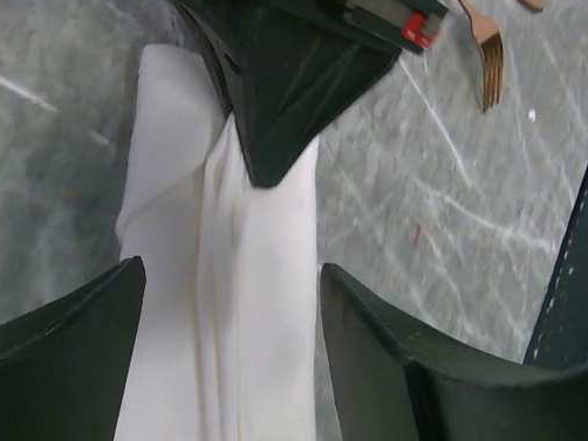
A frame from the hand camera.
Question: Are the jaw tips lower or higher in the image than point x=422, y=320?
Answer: Higher.

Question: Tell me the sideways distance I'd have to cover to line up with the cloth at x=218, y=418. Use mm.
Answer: Left by 7 mm.

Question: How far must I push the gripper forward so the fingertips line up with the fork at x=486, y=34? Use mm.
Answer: 181 mm.

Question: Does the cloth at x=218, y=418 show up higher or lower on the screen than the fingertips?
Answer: Lower.

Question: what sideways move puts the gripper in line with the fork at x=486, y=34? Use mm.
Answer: Right by 147 mm.

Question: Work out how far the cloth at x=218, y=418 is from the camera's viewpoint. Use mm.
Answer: 202 mm.

